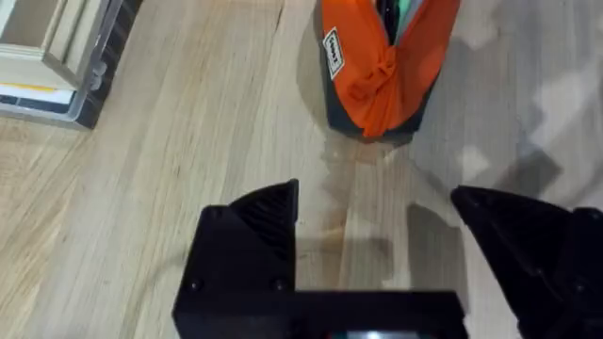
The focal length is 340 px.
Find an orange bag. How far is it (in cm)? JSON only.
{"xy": [383, 74], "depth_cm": 22.3}
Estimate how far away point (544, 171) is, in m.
0.290
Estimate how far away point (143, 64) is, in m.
0.318
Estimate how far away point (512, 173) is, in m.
0.290
